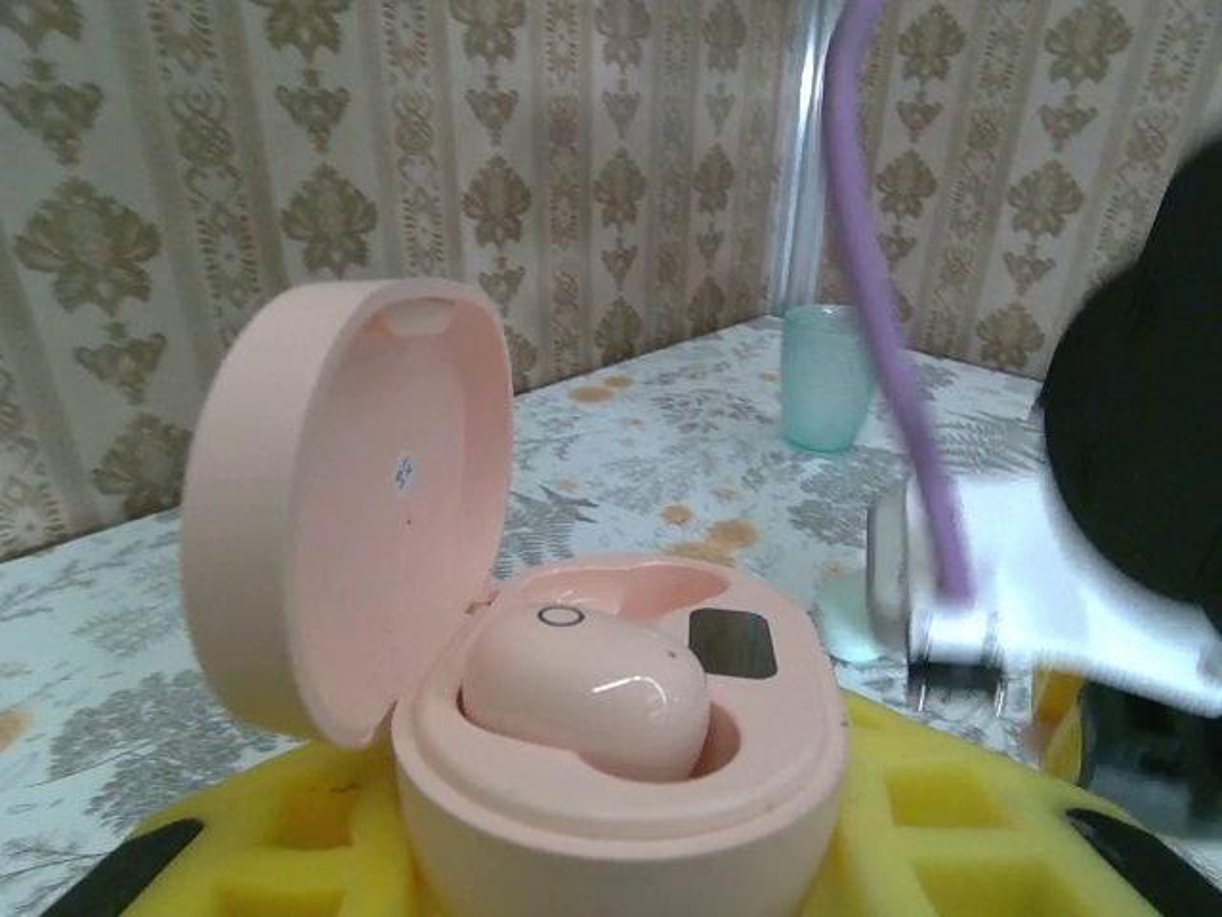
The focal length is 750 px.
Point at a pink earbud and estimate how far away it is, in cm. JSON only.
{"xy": [600, 686], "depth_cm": 5.8}
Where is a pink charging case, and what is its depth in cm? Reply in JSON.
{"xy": [346, 497], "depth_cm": 7.0}
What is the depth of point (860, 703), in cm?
7.8
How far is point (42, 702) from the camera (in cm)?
32.0
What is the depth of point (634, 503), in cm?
48.7
